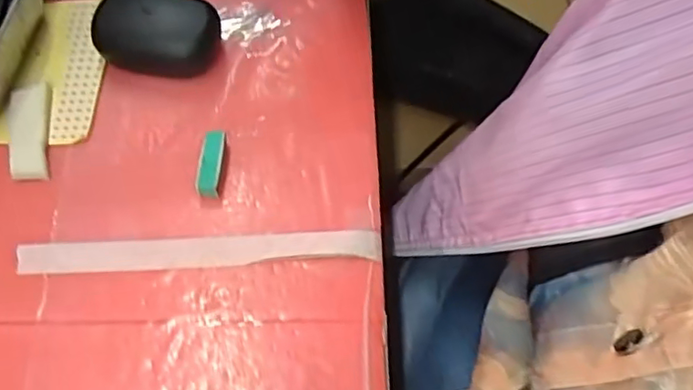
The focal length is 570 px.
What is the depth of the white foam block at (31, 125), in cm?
37.9
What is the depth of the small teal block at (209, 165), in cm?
36.1
